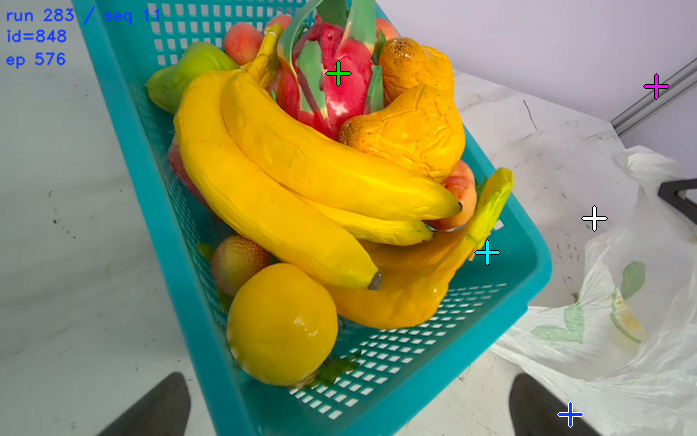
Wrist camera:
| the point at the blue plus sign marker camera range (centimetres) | 7.5 |
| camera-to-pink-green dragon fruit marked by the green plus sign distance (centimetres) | 22.2 |
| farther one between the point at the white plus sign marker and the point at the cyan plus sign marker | point at the white plus sign marker |
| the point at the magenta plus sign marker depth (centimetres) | 65.6 |
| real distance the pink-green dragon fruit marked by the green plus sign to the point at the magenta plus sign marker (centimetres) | 80.4 |
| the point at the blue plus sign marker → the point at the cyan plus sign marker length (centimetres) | 22.8 |
